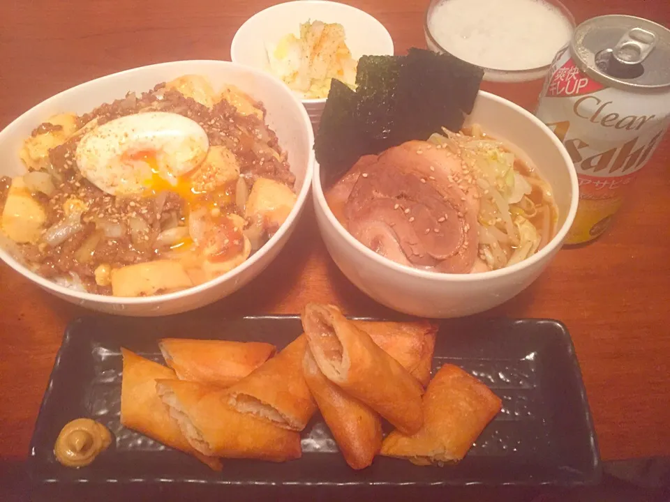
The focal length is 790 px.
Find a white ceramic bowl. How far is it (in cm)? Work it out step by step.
Position in the image: (459, 286)
Opposite edges: (367, 294), (568, 156)
Span in pixels = √((568 − 367)² + (294 − 156)²) = 244 px
Physical span ≈ 12.9 cm
Depth = focal length × physical span / span in pixels = 790 × 12.9 / 244 = 41.8 cm
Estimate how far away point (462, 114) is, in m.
0.470
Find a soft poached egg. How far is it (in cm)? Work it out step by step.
Position in the image: (141, 153)
Opposite edges: (77, 164), (208, 141)
Span in pixels = √((208 − 77)² + (164 − 141)²) = 133 px
Physical span ≈ 7.8 cm
Depth = focal length × physical span / span in pixels = 790 × 7.8 / 133 = 46.3 cm
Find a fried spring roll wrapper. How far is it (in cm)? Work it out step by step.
Position in the image: (225, 424)
Opposite edges: (156, 388), (296, 458)
Span in pixels = √((296 − 156)² + (458 − 388)²) = 157 px
Physical span ≈ 8.0 cm
Depth = focal length × physical span / span in pixels = 790 × 8.0 / 157 = 40.3 cm
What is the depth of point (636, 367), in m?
0.457
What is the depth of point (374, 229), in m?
0.427
